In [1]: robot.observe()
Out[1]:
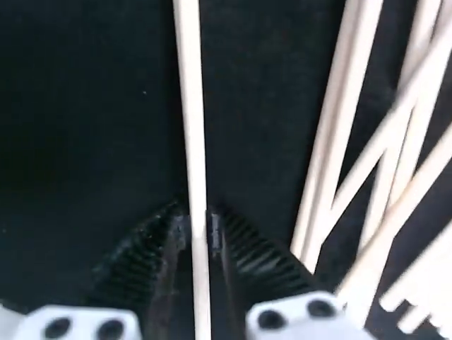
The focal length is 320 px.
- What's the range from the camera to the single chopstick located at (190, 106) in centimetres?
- Roughly 10.7 centimeters from the viewpoint.
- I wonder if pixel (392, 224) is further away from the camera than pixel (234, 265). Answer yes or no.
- yes
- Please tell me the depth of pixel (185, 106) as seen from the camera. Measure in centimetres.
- 10.7 centimeters or so.
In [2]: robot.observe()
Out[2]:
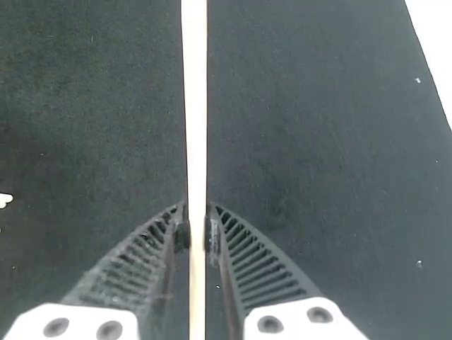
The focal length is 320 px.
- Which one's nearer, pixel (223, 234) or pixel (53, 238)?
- That would be pixel (223, 234).
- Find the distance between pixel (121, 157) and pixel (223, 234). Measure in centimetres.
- Approximately 18.8 centimeters.
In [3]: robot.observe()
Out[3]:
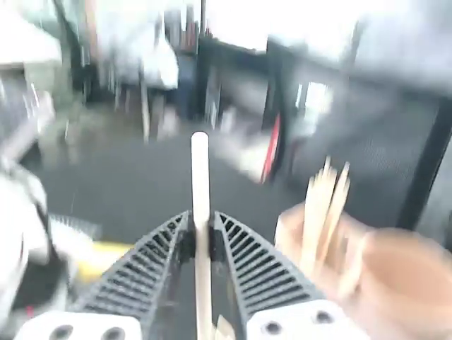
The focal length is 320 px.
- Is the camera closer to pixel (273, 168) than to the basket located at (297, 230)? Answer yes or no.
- no
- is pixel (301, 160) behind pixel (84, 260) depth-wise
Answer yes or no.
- yes
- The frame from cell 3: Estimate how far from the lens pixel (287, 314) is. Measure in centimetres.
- It's about 7.7 centimeters away.
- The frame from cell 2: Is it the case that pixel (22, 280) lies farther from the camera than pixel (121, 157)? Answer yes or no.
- no
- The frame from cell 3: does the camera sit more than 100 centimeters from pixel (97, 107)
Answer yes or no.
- yes
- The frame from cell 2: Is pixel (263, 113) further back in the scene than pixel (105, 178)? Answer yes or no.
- yes
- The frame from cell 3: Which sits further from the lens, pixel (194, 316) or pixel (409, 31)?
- Pixel (409, 31), it's more distant.
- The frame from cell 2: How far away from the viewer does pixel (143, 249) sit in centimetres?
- I'd say 10.3 centimeters.
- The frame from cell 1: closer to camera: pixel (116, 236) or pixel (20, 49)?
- It looks like pixel (20, 49) is nearer.
